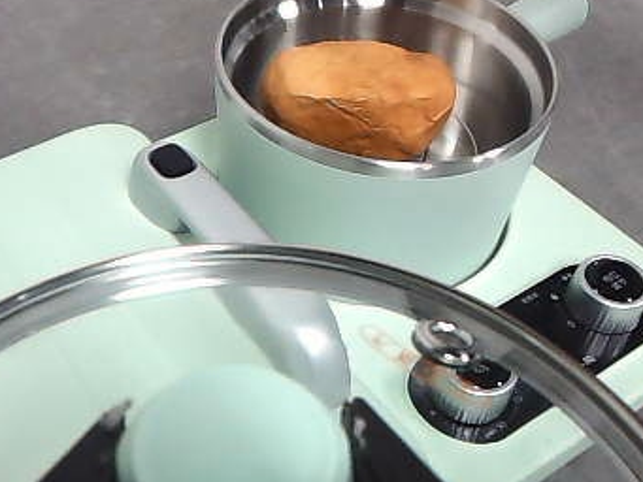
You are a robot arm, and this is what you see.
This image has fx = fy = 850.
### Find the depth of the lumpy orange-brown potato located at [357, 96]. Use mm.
Around 390 millimeters.

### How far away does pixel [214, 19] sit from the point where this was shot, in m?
Around 0.661 meters.

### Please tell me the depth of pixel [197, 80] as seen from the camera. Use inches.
Around 23.9 inches.

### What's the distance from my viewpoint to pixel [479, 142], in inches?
Around 17.4 inches.

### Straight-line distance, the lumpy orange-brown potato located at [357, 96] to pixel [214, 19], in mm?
Around 308 millimeters.

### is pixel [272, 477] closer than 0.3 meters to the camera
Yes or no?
Yes.

